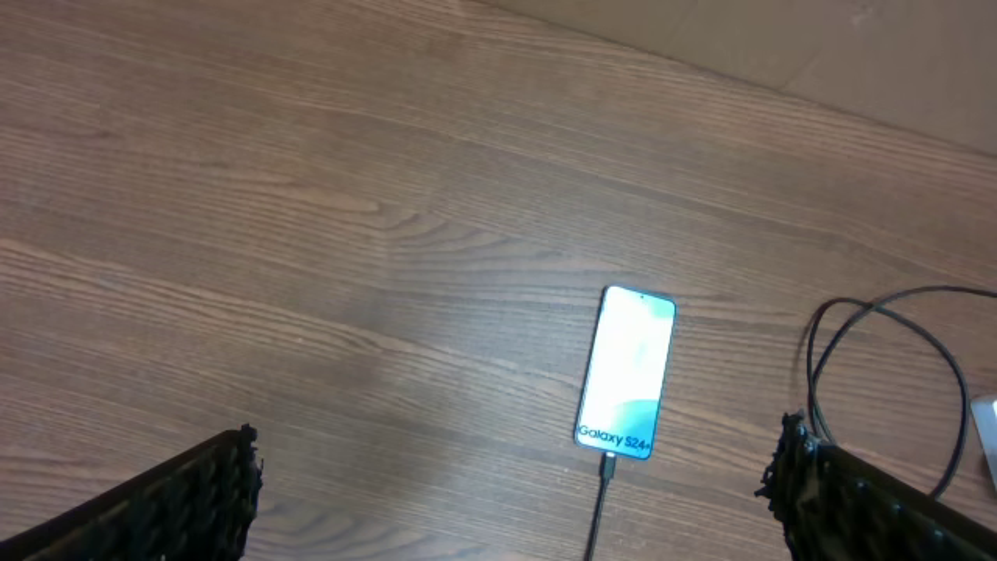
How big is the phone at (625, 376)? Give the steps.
Physical span: about 15.6 cm
Opposite edges: (611, 450), (643, 291)
Span in the image = sqrt((643 - 611)^2 + (450 - 291)^2) = 162 px
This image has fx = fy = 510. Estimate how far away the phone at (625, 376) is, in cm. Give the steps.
Distance = focal length * physical span / span in the image = 510 * 15.6 / 162 = 49.1 cm
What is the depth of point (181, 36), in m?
0.506
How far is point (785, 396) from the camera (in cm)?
51.3
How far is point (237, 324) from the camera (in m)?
0.458
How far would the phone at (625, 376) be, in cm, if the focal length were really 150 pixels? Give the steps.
Distance = focal length * physical span / span in the image = 150 * 15.6 / 162 = 14.4 cm
